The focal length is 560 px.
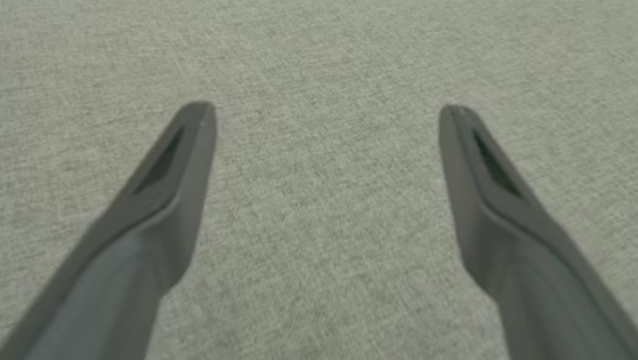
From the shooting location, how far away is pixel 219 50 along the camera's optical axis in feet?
0.703

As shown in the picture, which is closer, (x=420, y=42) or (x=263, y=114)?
(x=263, y=114)

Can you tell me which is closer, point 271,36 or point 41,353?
point 41,353

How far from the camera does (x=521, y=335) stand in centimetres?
7.6

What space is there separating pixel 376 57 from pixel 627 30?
147 millimetres

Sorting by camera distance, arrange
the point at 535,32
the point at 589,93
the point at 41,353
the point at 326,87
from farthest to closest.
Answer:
the point at 535,32 → the point at 589,93 → the point at 326,87 → the point at 41,353

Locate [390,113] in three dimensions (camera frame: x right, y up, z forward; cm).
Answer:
(2.6, 2.4, 19.9)

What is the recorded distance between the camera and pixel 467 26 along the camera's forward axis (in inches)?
10.06

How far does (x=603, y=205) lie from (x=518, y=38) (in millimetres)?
104

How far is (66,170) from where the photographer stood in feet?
0.523

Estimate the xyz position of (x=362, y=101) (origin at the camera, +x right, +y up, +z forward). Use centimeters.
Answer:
(1.6, 2.9, 20.1)

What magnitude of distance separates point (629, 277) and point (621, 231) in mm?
17

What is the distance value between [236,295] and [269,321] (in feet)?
0.034

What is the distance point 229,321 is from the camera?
0.135 m

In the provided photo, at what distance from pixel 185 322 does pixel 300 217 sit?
43mm

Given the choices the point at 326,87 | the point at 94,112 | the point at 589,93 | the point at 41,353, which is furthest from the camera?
the point at 589,93

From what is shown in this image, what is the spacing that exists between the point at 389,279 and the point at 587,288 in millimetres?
80

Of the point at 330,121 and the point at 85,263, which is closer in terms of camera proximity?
the point at 85,263

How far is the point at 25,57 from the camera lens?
196mm

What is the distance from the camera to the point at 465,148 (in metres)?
0.094

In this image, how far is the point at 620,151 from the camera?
203mm

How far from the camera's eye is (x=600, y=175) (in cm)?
19.2

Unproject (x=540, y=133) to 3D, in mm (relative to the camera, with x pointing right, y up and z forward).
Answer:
(80, 17, 203)
